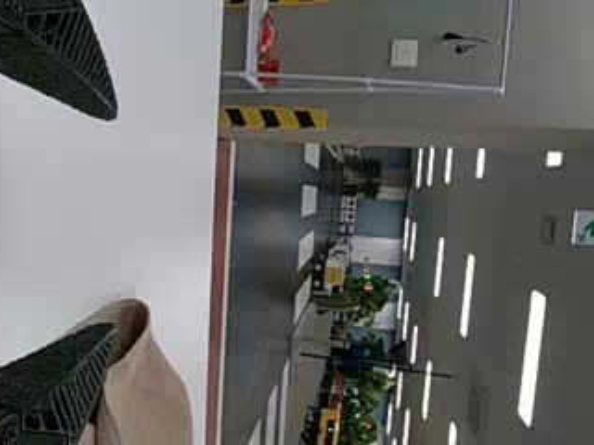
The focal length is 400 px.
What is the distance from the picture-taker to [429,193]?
10483 millimetres

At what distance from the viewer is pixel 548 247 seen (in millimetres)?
3765

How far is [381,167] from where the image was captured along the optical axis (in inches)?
557.17

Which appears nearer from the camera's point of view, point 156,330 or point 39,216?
point 39,216

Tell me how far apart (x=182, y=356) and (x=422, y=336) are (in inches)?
383.19

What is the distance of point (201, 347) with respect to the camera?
608 millimetres

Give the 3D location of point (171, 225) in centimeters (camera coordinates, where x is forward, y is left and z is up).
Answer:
(48.6, 15.4, -0.3)

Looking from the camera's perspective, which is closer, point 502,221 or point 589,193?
point 589,193

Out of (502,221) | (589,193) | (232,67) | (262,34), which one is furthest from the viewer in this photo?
(502,221)

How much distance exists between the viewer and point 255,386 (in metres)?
4.312

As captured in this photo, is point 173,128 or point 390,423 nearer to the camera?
point 173,128

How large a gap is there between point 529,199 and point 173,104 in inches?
180.67

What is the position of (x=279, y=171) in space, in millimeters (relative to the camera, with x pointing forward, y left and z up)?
(4811, 218, 611)

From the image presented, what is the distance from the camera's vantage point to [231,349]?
3.414 meters

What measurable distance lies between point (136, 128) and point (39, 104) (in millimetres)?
124

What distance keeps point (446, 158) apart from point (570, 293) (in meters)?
5.786

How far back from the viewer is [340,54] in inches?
81.56

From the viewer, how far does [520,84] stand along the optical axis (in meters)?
1.920

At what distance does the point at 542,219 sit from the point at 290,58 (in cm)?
304.4

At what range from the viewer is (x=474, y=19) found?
76.36 inches

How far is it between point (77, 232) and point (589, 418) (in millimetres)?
3658

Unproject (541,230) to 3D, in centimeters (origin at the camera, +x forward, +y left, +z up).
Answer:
(388.1, -229.2, -7.8)

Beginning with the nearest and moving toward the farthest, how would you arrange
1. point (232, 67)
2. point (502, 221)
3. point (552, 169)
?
point (232, 67), point (552, 169), point (502, 221)
